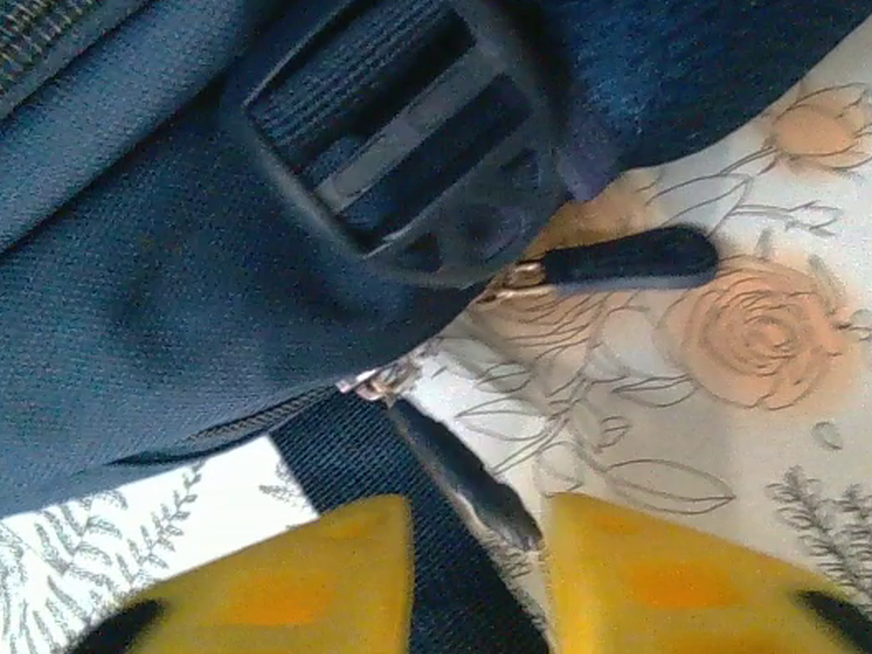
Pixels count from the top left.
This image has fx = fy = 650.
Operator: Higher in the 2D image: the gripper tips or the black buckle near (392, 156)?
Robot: The black buckle near (392, 156) is higher in the 2D image.
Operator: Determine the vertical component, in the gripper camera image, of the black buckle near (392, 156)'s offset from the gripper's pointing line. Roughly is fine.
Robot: The gripper's vertical error to the black buckle near (392, 156), expressed in its own frame, is 5 centimetres up.
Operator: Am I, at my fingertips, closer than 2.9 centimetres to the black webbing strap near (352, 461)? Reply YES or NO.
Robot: NO
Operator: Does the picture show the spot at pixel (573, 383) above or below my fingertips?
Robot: In the picture, the spot at pixel (573, 383) is above the fingertips.
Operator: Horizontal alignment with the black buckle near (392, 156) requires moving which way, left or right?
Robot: Aligning the TCP with the black buckle near (392, 156) requires a shift to the left.
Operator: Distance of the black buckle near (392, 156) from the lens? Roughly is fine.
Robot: Measured from the camera, the black buckle near (392, 156) is 8 centimetres away.
